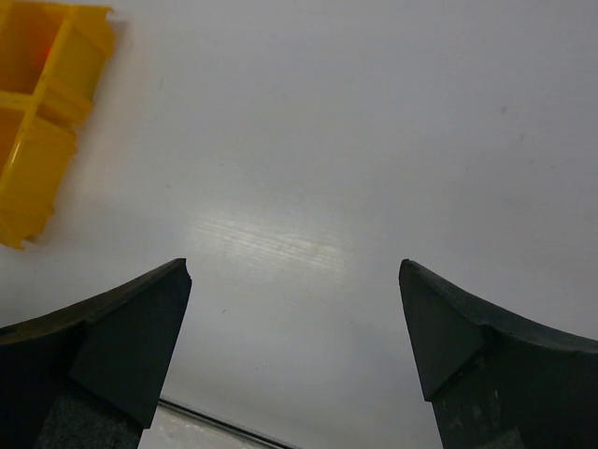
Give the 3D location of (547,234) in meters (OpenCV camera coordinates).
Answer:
(0.240, 0.012, 0.363)

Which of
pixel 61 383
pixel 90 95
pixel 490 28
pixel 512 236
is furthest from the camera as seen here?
pixel 90 95

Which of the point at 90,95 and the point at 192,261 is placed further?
the point at 90,95

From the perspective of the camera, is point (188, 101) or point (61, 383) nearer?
point (61, 383)

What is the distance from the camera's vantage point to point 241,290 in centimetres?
42.0

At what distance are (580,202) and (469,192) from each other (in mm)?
105

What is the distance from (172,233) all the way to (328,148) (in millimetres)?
218

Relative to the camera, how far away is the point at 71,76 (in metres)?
0.48

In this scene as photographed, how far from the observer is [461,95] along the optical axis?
41.1 cm

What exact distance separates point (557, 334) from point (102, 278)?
500mm

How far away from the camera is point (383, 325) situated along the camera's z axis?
380 mm

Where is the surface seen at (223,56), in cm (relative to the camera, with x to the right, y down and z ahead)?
(-11.3, -22.3, 49.2)

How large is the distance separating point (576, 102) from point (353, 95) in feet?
0.78

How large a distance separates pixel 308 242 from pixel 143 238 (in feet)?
0.70

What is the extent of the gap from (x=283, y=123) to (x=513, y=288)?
1.026ft

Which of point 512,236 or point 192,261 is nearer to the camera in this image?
point 512,236

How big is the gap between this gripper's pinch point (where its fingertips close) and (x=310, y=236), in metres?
0.27

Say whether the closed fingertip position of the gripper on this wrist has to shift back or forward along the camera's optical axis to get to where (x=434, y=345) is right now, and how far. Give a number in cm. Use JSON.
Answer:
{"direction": "back", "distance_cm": 4.1}

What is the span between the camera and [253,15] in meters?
0.50

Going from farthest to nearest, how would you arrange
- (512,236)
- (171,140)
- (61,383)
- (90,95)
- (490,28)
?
(90,95)
(171,140)
(490,28)
(512,236)
(61,383)

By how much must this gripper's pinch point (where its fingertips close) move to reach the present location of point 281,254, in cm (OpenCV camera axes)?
(-2.3, 1.8, 26.9)

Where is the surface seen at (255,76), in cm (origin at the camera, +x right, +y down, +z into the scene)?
(-6.7, -18.9, 47.5)

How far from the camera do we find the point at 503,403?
0.231ft

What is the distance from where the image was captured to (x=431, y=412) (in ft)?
0.37

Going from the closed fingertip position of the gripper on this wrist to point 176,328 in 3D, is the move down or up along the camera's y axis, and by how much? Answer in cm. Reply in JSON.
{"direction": "down", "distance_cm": 2.1}

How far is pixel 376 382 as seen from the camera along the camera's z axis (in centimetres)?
37.0

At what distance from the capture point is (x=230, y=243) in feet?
1.43
